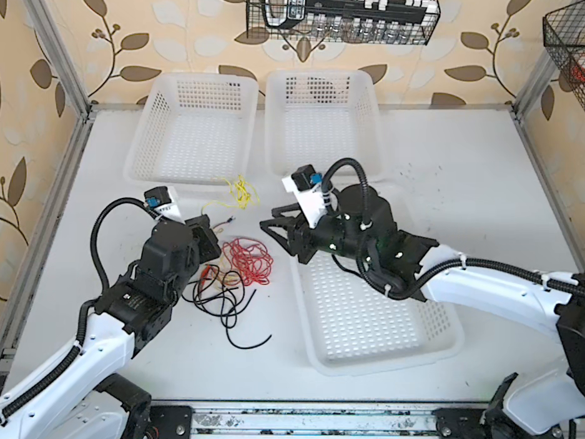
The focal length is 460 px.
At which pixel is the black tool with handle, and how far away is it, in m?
(288, 2), 0.857 m
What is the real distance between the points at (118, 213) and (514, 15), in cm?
94.3
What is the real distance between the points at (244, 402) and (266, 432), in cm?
5.9
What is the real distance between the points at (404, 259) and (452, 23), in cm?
65.9
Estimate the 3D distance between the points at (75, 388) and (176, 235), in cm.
20.8
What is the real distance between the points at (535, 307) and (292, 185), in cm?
34.8
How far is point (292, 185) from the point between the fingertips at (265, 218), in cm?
11.5
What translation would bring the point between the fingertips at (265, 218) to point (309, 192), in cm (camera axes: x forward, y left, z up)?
-9.6, -6.7, 5.3
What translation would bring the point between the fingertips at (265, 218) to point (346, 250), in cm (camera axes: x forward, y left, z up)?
-10.8, -12.1, -3.3
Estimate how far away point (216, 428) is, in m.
0.765
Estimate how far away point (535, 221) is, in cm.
100.3
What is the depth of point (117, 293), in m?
0.607
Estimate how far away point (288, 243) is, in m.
0.720
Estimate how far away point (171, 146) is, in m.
1.144
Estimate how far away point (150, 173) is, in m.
1.065
